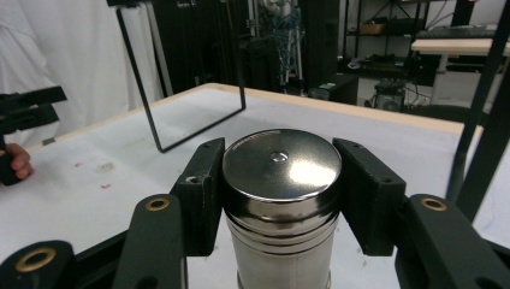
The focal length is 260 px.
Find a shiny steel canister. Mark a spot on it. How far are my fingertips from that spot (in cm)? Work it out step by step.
Where the fingertips would meet: pixel (275, 158), depth: about 11.2 cm
Shiny steel canister: pixel (282, 163), depth: about 7.5 cm
Ahead = object depth - fingertip depth = 7.5 - 11.2 = -3.7 cm
Right of the fingertips: about -0.1 cm
Down from the fingertips: about -0.1 cm
Straight-line distance = sqrt(ahead^2 + right^2 + down^2) = sqrt((-3.7)^2 + (-0.1)^2 + (-0.1)^2) = 3.7 cm
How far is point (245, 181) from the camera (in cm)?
6.9
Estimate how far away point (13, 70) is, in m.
1.281
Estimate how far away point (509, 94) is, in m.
0.127
